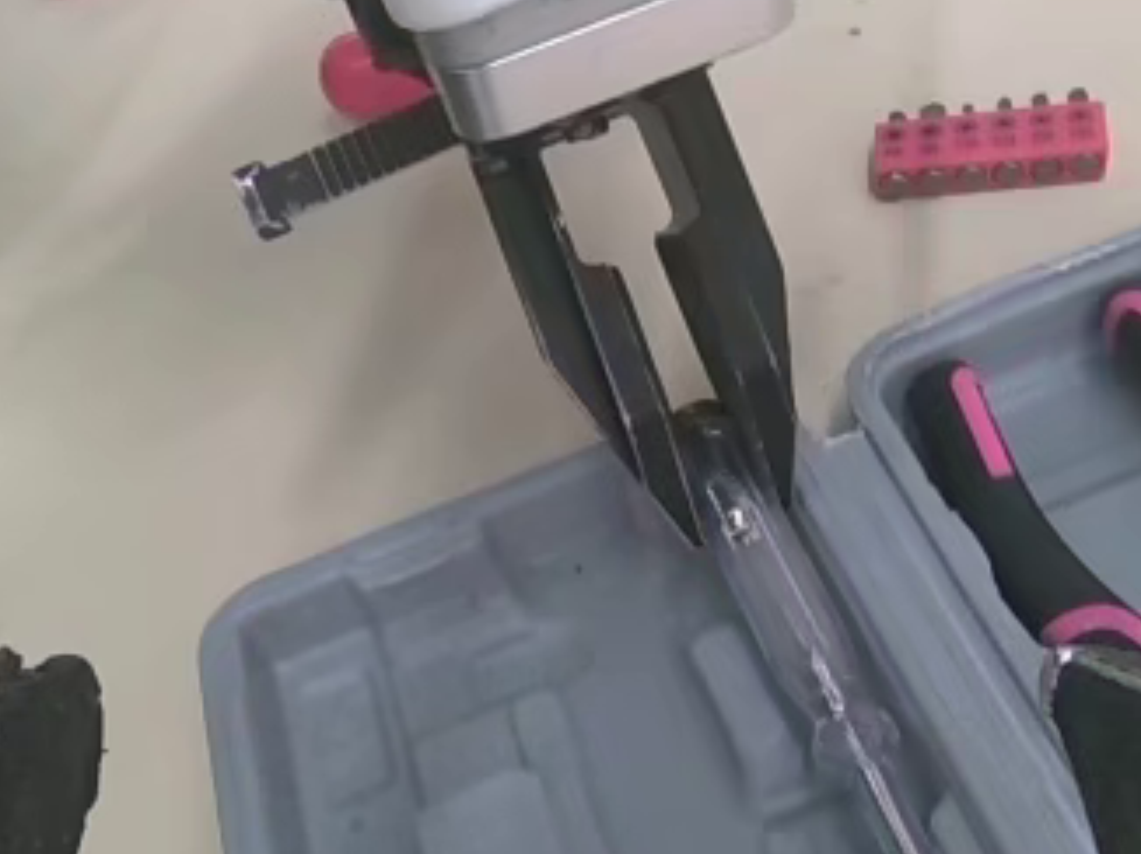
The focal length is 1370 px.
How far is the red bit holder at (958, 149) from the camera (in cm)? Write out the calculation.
Physical span: about 4.8 cm
Edge pixels: (870, 158), (1107, 136)
Span in pixels = sqrt((1107 - 870)^2 + (158 - 136)^2) = 238 px
Depth = focal length * physical span / span in pixels = 1370 * 4.8 / 238 = 27.6 cm
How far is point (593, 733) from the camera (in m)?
0.23
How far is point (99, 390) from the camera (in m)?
0.35
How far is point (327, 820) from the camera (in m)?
0.24
